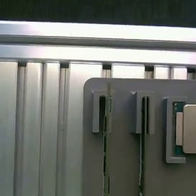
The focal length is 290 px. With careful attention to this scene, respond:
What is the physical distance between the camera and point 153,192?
10.05 inches

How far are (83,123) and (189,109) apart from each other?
0.095 metres

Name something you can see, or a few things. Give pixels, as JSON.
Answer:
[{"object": "ram", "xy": [106, 154]}]

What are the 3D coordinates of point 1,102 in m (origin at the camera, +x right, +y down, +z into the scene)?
(-0.090, 0.004, 0.270)

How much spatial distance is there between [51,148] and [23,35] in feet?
0.359

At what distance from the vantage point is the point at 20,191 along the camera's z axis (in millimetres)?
261

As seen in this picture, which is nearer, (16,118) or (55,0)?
(16,118)

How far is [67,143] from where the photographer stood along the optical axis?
0.265 metres

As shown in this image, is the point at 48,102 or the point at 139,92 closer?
the point at 139,92

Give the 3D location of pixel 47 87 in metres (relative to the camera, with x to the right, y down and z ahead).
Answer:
(-0.048, -0.009, 0.273)

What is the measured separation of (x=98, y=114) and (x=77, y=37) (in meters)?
0.080

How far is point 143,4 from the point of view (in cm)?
117.1

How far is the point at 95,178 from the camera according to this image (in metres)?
0.257

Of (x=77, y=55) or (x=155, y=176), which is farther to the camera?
(x=77, y=55)

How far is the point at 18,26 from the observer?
277mm

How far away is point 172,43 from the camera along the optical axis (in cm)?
28.3

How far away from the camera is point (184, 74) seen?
10.92 inches

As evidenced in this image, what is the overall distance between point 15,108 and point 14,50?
0.054 meters
